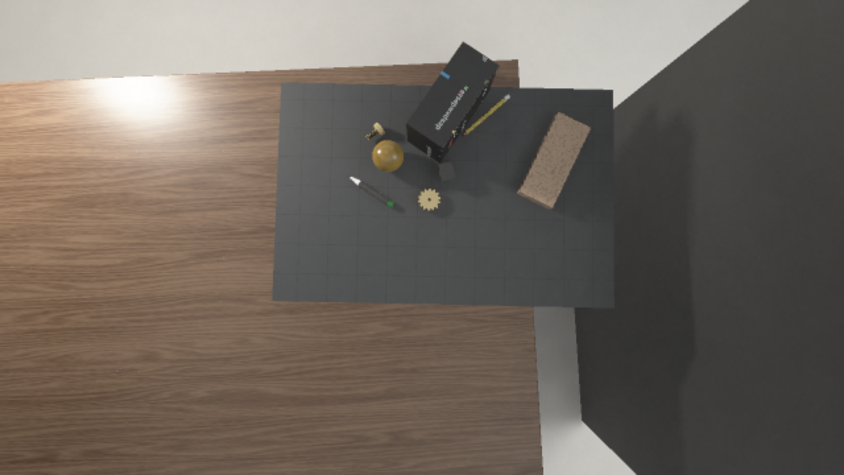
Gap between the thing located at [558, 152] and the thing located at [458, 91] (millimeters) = 130 millimetres
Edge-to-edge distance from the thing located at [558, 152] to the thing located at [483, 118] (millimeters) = 90 millimetres
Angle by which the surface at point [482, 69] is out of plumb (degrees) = 90 deg
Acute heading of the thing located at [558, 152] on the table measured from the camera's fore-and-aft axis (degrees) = 24 deg
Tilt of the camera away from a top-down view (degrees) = 3 deg
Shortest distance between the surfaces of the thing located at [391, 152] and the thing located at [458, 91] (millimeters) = 21 millimetres
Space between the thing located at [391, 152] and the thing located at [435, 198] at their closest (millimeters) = 59 millimetres
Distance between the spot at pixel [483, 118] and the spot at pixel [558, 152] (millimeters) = 151 millimetres
